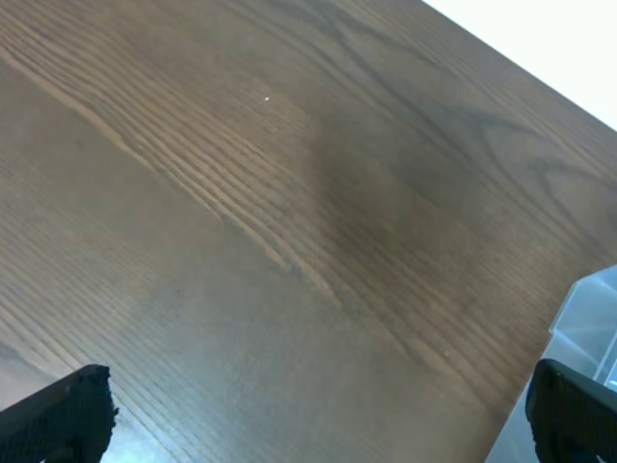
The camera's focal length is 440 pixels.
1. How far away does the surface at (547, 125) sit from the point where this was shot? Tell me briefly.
Measured from the camera, the surface at (547, 125) is 18.8 in away.
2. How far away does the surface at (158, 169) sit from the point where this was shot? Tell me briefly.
Measured from the camera, the surface at (158, 169) is 16.3 in away.
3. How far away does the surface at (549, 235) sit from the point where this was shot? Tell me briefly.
Measured from the camera, the surface at (549, 235) is 17.4 in away.
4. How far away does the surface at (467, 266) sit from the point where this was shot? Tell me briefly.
Measured from the camera, the surface at (467, 266) is 16.6 in away.
